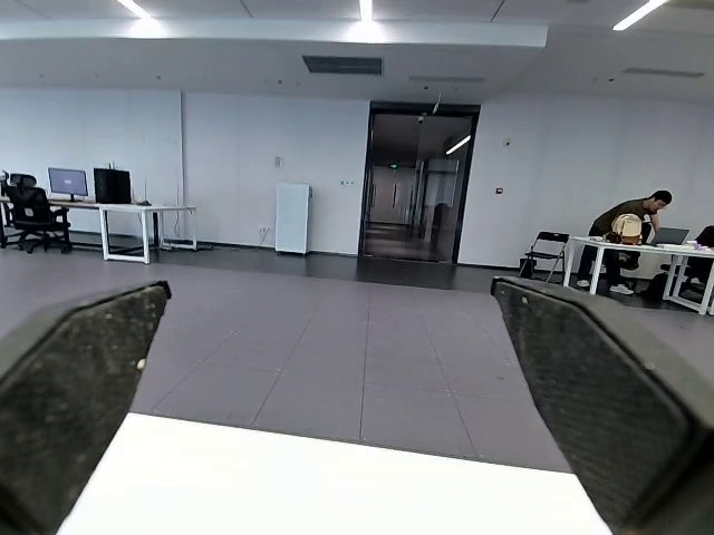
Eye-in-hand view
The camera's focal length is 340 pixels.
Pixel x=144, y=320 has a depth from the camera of 8.6 cm.
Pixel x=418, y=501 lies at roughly 34.1 cm from the camera.
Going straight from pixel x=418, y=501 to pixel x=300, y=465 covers 12.9 cm.
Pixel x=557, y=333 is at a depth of 7.0 cm.
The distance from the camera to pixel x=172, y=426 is 41.7 cm.
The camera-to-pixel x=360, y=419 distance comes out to 164.5 cm.
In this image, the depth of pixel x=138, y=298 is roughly 8.4 cm.
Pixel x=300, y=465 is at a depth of 37.3 cm.
